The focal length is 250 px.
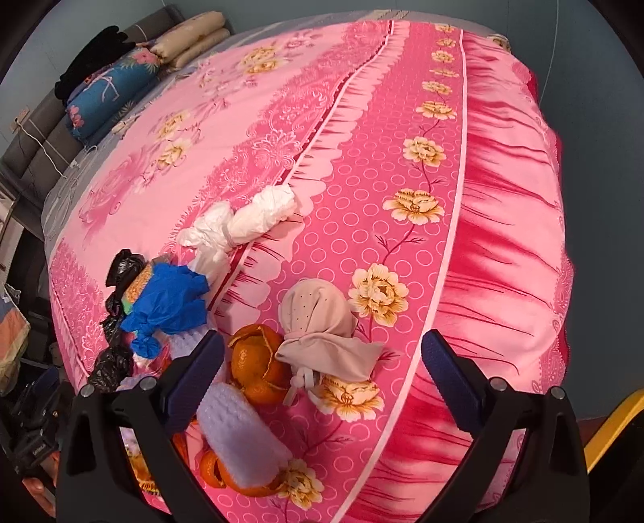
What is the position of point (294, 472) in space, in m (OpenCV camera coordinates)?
(-0.023, 0.167, 0.140)

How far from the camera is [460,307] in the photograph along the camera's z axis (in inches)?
6.79

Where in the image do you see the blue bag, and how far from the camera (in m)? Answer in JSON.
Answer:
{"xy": [169, 301], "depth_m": 0.171}

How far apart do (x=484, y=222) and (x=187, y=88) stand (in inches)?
35.86

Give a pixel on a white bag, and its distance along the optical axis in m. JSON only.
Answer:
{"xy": [244, 221], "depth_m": 0.233}

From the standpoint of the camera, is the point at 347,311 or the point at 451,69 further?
the point at 451,69

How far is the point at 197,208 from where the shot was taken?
293 mm

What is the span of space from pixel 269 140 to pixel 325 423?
1.124 feet

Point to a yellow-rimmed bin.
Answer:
[611,421]

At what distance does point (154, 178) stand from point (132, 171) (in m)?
0.156

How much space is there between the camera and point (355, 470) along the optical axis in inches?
5.26

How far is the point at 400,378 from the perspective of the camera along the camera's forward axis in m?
0.159

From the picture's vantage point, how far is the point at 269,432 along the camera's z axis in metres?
0.117

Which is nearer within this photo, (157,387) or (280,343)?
(157,387)

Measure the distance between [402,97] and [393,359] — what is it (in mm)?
344

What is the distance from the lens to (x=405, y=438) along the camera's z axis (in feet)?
0.448

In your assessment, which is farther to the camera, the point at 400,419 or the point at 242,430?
the point at 400,419

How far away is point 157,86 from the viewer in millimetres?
932

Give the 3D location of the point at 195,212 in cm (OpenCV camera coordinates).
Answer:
(-17.0, -6.5, 29.1)

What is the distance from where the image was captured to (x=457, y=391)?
0.077 meters
